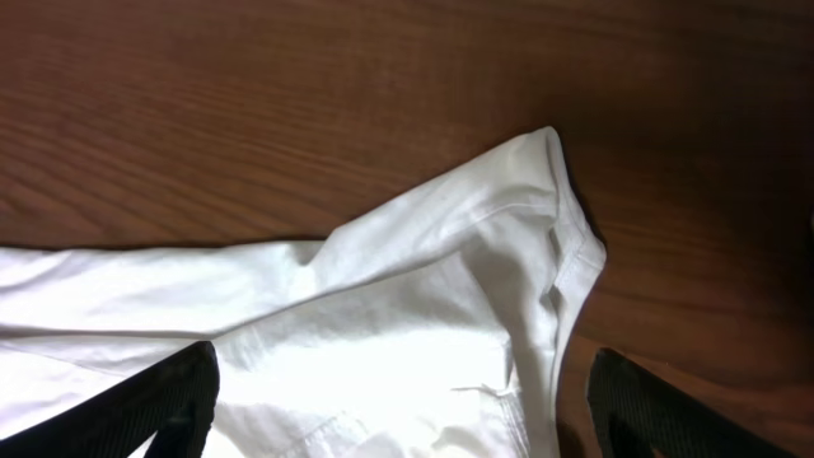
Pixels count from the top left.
Q1. Along the approach direction, how far must the gripper still advance to reach the white T-shirt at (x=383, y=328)? No need to be exact.
A1. Counting only the direction the gripper points, the white T-shirt is ahead of the jaw tips by 13 cm.

Q2. How much space is there between your fingertips and the wood grain? No need to be exact.
A2. Straight-line range from the fingertips to the wood grain: 26 cm.

Q3. gripper axis vs the white T-shirt: inside 5 cm? Return a boolean.
A3. False

